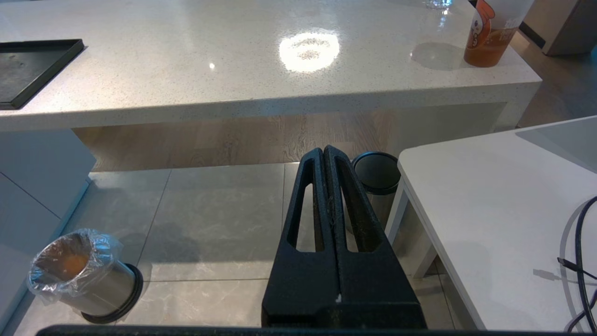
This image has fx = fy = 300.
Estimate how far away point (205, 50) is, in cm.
63.2
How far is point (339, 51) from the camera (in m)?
0.584
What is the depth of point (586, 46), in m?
1.971
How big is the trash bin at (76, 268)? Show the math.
Actual size ≈ 35.3 cm
Endpoints: (39, 253), (139, 295)
Size in pixels = sqrt((139 - 39)^2 + (295 - 253)^2) = 108 px
